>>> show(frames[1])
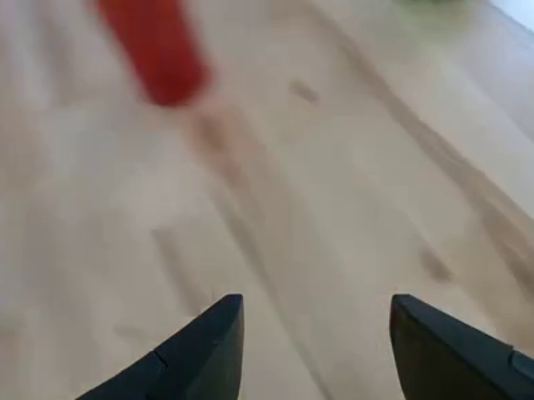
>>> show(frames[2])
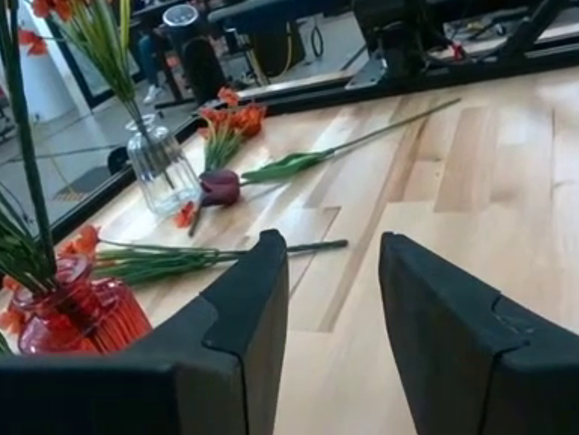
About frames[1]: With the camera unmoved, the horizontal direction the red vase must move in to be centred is right.
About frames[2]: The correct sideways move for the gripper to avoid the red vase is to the right.
